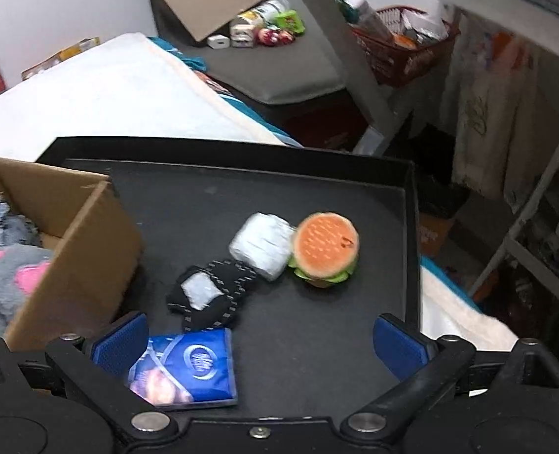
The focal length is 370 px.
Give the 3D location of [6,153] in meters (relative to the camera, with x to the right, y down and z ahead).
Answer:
(-0.411, -0.113, 0.436)

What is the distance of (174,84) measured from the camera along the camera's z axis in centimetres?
50.7

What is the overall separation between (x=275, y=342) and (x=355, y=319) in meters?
0.062

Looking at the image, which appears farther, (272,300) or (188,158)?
(188,158)

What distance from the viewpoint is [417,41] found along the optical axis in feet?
1.866

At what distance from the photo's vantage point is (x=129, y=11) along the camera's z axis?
53.92 inches

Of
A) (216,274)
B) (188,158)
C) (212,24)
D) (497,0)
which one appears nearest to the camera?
(497,0)

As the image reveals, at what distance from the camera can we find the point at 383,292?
0.914 ft

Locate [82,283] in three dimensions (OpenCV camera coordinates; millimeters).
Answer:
(-127, 36, 212)

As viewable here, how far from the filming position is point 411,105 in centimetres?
68.0

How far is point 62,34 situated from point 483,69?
1.597 m

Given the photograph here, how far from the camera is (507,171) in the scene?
50.2 cm

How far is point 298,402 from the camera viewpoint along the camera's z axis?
0.743 feet

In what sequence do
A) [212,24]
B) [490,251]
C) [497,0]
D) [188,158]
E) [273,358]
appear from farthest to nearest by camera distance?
1. [490,251]
2. [212,24]
3. [188,158]
4. [273,358]
5. [497,0]

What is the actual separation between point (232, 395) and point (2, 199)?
27.1 cm

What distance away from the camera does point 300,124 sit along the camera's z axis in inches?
26.20

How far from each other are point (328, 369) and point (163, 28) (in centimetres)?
75.3

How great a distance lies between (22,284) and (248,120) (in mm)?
308

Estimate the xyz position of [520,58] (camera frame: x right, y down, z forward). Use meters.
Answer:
(0.347, -0.237, 0.400)

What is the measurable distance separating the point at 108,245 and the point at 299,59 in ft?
1.777

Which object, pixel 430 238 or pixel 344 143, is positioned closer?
pixel 430 238

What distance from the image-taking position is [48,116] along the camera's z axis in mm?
492

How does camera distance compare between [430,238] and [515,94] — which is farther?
[430,238]
